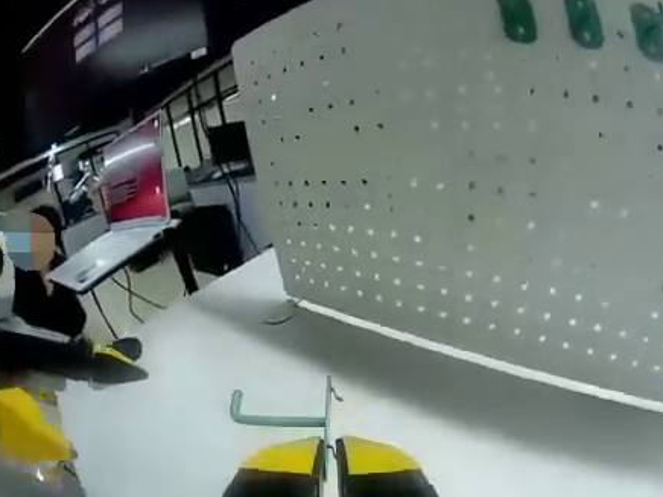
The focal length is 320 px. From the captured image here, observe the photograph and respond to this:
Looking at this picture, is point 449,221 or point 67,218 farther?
point 67,218

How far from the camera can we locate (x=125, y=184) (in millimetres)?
678

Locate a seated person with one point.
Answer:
(49, 301)

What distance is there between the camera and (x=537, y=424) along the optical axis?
0.205 meters

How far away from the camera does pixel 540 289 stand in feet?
0.741

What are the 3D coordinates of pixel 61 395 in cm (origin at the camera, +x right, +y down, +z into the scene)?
(-41.0, 20.6, 31.7)

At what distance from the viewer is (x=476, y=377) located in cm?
27.5

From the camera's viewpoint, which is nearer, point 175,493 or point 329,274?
point 175,493

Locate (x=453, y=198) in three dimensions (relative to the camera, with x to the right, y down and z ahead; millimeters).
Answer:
(101, -43, 252)

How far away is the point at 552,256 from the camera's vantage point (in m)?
0.210

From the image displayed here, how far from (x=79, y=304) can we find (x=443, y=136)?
120.1cm

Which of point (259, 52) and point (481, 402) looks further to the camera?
point (259, 52)

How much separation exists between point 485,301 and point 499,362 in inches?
3.07

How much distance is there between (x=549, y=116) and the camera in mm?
174

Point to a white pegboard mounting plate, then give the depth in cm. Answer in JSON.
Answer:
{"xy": [505, 202], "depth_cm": 22.4}

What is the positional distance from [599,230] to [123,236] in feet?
2.757

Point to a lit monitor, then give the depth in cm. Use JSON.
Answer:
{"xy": [133, 175], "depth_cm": 65.4}

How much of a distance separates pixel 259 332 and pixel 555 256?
360 mm

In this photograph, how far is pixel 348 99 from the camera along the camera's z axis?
0.275 metres

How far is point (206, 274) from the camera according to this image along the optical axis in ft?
8.547

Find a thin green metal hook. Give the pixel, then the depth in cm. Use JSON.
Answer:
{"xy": [285, 420], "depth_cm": 26.9}
